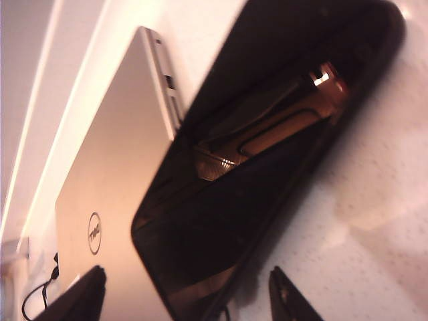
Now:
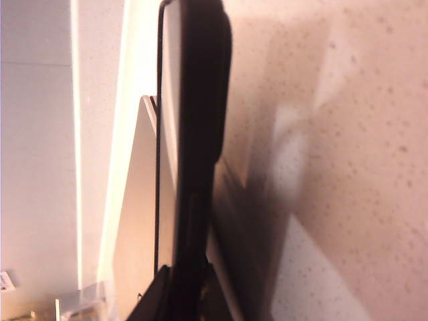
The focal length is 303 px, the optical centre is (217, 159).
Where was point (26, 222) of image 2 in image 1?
out of view
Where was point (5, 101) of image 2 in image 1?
out of view
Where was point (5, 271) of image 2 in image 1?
out of view
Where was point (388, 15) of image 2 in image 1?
out of view
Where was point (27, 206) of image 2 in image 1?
out of view
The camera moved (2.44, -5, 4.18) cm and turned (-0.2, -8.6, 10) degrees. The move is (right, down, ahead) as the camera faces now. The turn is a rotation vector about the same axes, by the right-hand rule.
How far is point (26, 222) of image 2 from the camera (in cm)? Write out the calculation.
Match in image 1: out of view, so can't triangulate
Depth by eye ≈ 59.9 cm
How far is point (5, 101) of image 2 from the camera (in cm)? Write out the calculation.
Match in image 1: out of view, so can't triangulate
Depth by eye ≈ 38.5 cm
